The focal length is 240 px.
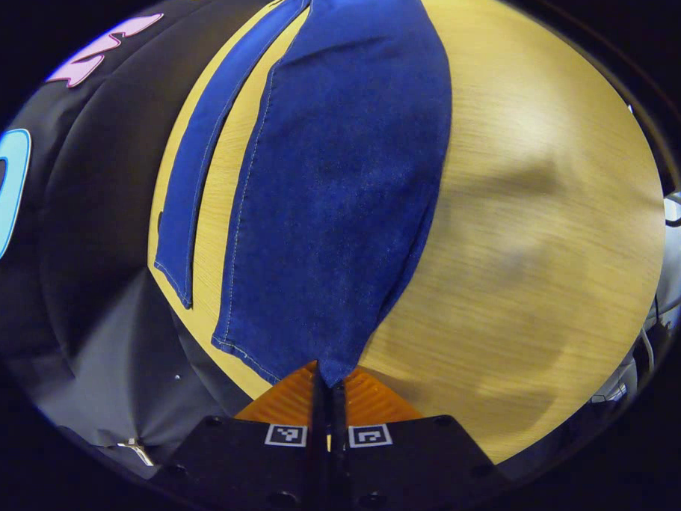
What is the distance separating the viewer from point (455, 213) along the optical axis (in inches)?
3.90

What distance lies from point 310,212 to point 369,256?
0.169 feet

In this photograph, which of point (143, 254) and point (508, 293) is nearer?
point (508, 293)

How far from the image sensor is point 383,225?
121mm

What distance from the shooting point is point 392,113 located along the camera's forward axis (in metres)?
0.111

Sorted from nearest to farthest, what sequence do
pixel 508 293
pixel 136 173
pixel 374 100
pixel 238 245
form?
pixel 508 293 < pixel 374 100 < pixel 238 245 < pixel 136 173

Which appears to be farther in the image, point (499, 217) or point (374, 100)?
point (374, 100)

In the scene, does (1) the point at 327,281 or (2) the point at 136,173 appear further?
(2) the point at 136,173

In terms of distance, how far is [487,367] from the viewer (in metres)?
0.088

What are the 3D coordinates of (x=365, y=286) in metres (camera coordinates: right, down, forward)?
(0.014, 0.018, 0.125)

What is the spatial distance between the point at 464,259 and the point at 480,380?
0.232 feet

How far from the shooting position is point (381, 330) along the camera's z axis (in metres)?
0.123

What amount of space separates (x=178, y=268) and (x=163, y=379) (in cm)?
40.1

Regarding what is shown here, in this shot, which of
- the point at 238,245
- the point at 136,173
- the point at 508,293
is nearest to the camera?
the point at 508,293

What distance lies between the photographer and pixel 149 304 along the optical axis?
516mm

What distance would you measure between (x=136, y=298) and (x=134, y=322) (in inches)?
3.42

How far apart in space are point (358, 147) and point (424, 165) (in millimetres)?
44

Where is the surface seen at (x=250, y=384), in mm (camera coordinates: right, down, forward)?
(-91, 153, 202)

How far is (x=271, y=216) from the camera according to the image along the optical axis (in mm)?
172

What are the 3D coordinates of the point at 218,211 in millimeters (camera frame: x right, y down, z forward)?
(-133, -55, 234)

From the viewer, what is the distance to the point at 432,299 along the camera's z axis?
10.7 cm

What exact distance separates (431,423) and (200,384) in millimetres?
633

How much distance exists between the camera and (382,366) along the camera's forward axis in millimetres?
122
